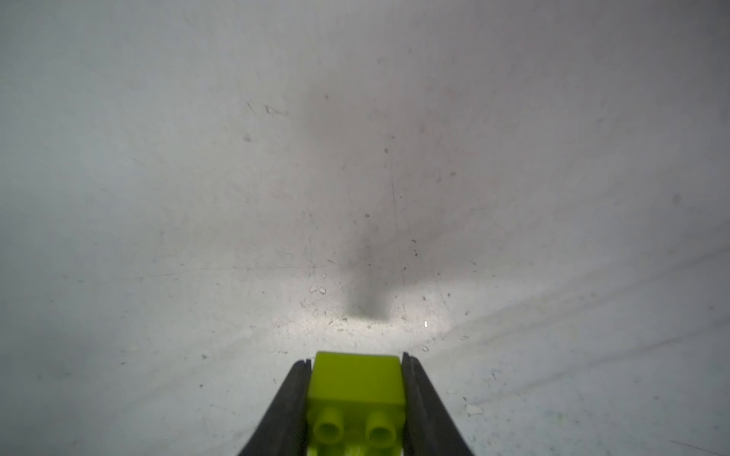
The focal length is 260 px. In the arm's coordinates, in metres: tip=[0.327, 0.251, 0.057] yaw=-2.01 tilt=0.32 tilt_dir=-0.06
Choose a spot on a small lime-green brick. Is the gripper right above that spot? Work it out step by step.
Small lime-green brick: at (356, 383)
Where the gripper would land: (356, 374)
Offset right in the picture ≈ 0.001 m
Offset up in the picture ≈ 0.007 m (measured parallel to the ground, though from here the point appears below the landing spot)
Picture right, in the arm's axes = (cos(yaw), sin(yaw)) = (cos(-2.01), sin(-2.01)) = (-0.425, -0.905)
Picture up, in the arm's axes = (-sin(yaw), cos(yaw)) = (0.905, -0.425)
Move = offset right * picture right + offset up * picture up = 0.001 * (-0.425, -0.905) + 0.007 * (0.905, -0.425) = (0.006, -0.004) m
New position = tip + move = (0.327, 0.251) + (0.006, -0.004) = (0.333, 0.247) m
Distance to move = sqrt(0.006^2 + (-0.004)^2) = 0.007 m
Lined up (within 0.02 m)? 0.007 < 0.02, so yes
